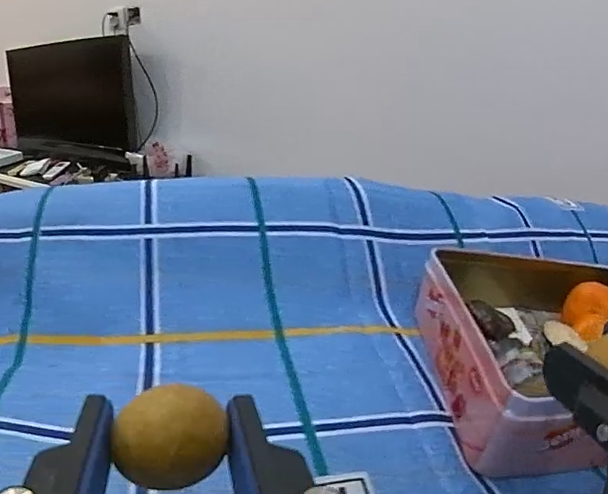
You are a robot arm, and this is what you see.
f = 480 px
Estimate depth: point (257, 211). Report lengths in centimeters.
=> roughly 33.8cm
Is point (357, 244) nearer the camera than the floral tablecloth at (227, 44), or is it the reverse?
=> not in the image
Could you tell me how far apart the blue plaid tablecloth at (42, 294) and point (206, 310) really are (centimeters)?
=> roughly 10.6cm
